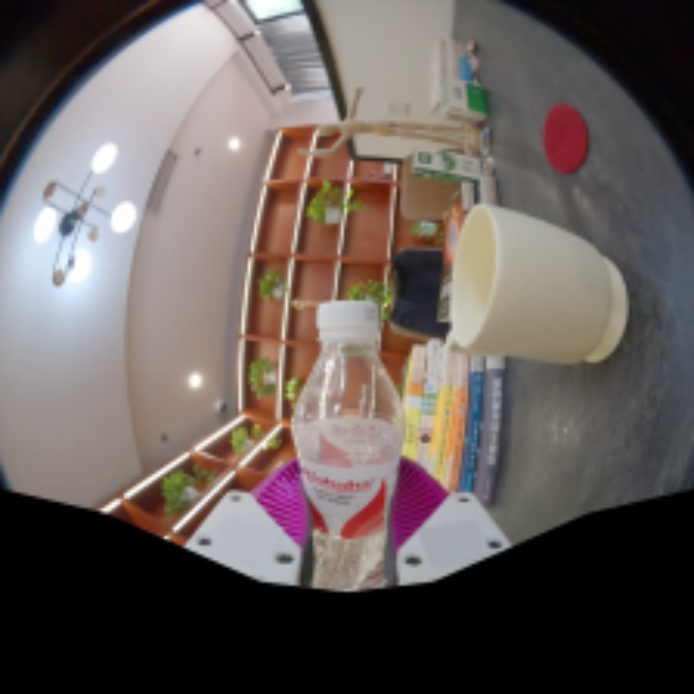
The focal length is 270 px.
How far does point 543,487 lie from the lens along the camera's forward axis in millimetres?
159

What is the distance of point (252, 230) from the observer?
2365 millimetres

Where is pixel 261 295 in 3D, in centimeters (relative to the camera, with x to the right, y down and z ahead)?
(-86.0, -50.1, 257.6)

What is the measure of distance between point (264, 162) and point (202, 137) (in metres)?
1.060

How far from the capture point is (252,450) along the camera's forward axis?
6.607 ft

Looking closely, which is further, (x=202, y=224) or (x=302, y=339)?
(x=302, y=339)

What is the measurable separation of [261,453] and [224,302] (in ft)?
4.724

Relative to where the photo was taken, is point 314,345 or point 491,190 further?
point 314,345

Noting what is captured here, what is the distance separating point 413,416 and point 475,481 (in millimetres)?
140

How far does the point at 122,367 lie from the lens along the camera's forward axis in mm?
1206

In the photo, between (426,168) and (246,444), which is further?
(246,444)

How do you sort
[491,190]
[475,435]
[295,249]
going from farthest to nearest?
[295,249] > [491,190] > [475,435]

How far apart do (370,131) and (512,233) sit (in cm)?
48.0

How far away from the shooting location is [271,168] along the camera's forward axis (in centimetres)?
228.3

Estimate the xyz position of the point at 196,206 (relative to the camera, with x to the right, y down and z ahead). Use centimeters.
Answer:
(-120.3, -111.3, 168.6)

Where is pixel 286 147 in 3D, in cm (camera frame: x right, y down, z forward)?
(-69.6, -224.6, 238.2)

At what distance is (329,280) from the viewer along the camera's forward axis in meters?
2.474

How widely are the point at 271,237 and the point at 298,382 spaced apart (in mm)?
1487

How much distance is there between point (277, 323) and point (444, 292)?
2.279 m

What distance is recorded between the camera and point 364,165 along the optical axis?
2.256 m

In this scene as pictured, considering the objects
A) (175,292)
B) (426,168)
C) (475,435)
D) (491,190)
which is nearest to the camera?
(475,435)

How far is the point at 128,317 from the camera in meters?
1.288

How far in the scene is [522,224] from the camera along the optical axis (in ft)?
0.339
